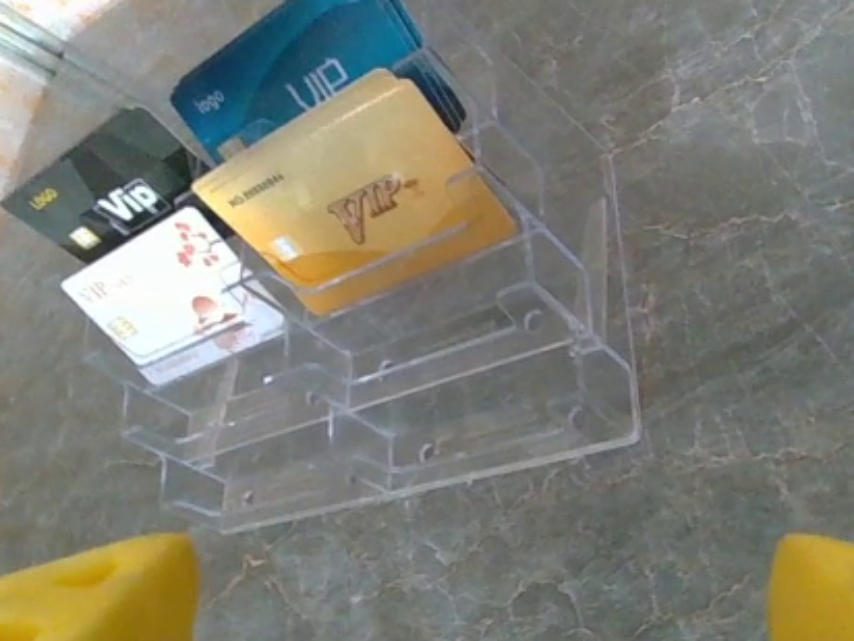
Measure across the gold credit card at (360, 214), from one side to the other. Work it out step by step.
Physical span: about 6.1 cm
Edge pixels: (299, 116), (402, 282)
Apparent span = sqrt((402 - 299)^2 + (282 - 116)^2) = 195 px
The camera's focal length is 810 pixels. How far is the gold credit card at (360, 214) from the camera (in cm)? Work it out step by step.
Distance = focal length * physical span / apparent span = 810 * 6.1 / 195 = 25.3 cm
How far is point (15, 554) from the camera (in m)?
0.449
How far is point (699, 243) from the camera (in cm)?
24.8
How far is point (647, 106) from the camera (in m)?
0.282
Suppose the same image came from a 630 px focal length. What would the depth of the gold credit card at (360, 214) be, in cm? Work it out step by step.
Distance = focal length * physical span / apparent span = 630 * 6.1 / 195 = 19.7 cm
